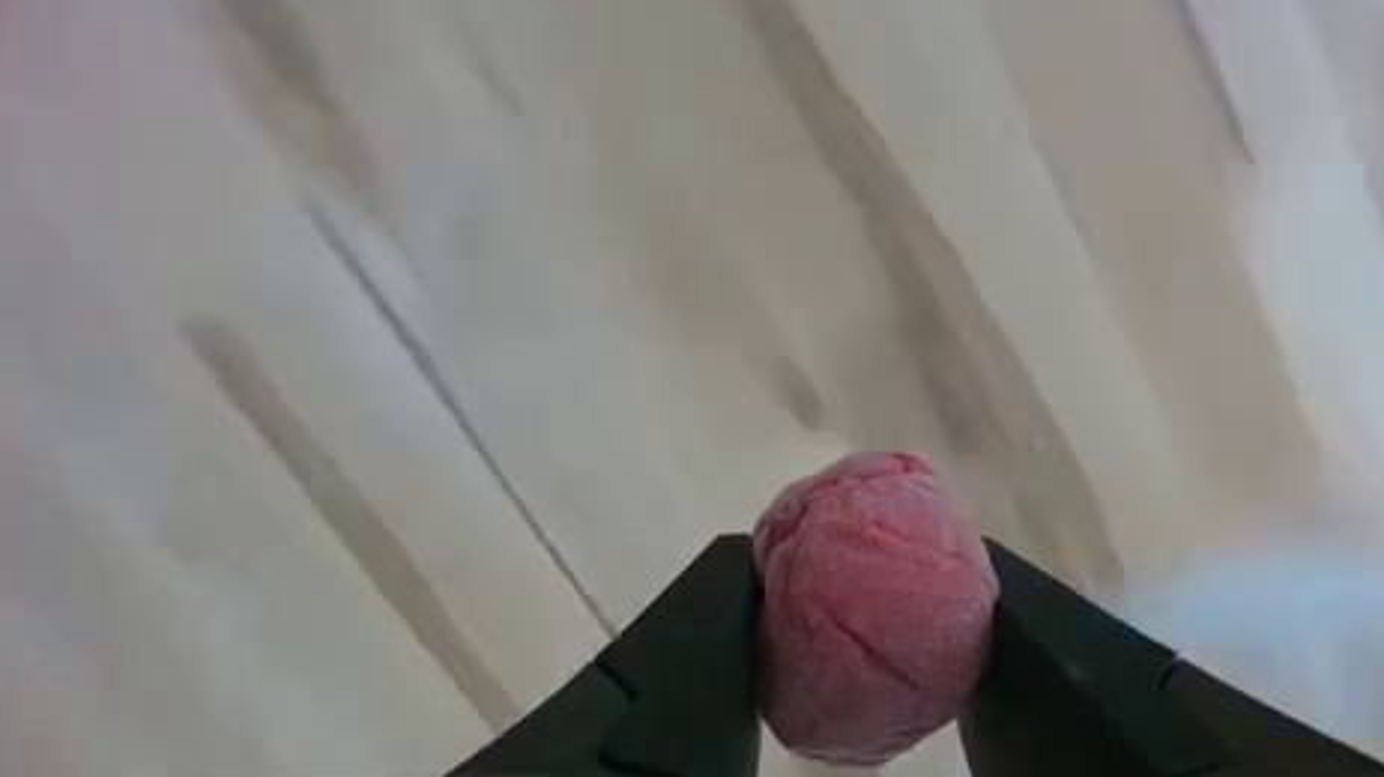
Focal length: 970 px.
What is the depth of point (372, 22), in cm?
23.5
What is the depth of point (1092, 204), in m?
0.280
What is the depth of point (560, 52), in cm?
24.4
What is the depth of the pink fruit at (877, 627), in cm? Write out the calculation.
Physical span ≈ 3.0 cm
Opposite edges: (871, 452), (883, 762)
Apparent span = √((883 - 871)² + (762 - 452)²) = 310 px
Depth = focal length · physical span / apparent span = 970 · 3.0 / 310 = 9.4 cm
